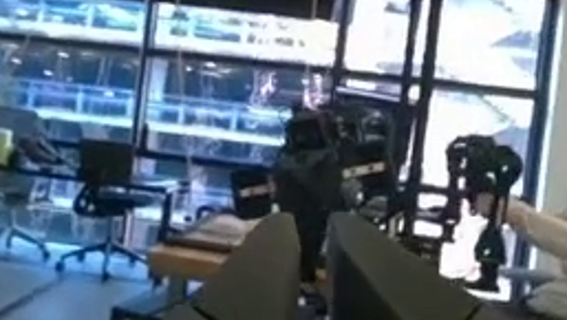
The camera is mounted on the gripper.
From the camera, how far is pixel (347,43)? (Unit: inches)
198.8 in

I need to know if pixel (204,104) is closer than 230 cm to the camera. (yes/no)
no

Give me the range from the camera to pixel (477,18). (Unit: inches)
200.9 in

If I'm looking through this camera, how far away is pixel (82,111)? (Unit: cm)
522.3 cm

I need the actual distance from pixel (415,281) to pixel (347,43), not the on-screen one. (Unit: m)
5.057 m

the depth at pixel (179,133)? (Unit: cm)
514.5 cm

